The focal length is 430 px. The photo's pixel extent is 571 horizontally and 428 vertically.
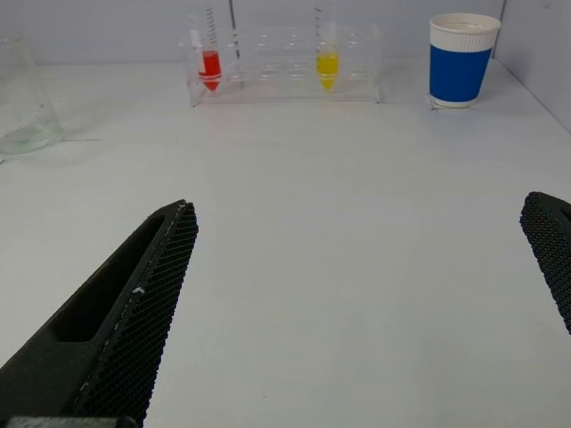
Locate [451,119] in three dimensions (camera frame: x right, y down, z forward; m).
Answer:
(0.188, -0.107, 0.476)

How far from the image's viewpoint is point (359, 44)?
2.044ft

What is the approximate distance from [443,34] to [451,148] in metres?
0.134

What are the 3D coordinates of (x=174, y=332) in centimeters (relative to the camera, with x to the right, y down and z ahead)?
(-6.5, 7.0, 26.0)

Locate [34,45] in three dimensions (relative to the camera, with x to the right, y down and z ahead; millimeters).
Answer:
(-388, -262, 716)

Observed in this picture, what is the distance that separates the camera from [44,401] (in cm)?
6.7

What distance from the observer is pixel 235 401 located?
22.0 cm

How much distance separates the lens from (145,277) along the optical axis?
0.310 feet

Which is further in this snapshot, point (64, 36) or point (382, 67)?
point (64, 36)

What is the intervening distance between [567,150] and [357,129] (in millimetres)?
213

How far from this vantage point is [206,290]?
0.287 metres

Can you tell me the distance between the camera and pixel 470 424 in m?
0.196

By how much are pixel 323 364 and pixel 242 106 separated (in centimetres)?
38.4

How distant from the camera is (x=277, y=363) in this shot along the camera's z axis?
0.236 meters

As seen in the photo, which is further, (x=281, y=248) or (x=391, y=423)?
(x=281, y=248)

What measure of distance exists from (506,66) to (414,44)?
14.0 cm

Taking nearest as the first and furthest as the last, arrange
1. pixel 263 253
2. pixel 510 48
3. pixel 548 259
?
pixel 548 259, pixel 263 253, pixel 510 48

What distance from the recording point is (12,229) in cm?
36.0

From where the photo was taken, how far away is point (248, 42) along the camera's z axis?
0.676 m

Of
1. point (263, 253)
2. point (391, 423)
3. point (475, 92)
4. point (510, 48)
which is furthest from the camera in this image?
point (510, 48)

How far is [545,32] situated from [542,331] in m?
0.412

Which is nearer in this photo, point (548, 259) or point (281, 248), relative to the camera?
point (548, 259)

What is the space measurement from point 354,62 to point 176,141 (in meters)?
0.248
